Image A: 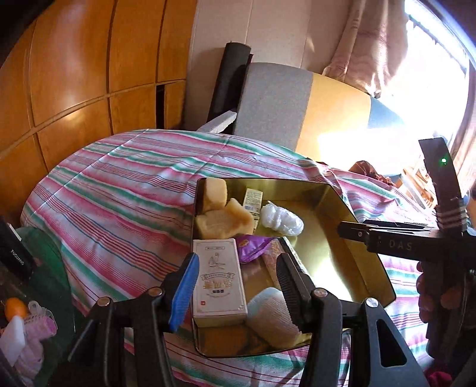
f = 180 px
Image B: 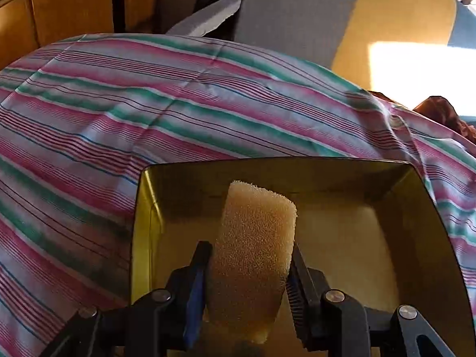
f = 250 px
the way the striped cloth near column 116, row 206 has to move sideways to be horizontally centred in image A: right.
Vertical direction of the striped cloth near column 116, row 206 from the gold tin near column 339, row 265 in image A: up
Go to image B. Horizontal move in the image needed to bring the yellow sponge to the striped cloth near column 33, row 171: left.
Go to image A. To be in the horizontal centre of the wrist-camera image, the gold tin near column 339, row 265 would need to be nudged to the left.
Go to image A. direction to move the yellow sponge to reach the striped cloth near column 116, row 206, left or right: left
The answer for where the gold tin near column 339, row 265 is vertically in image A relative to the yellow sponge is down.
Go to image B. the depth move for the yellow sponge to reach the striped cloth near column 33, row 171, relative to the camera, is farther
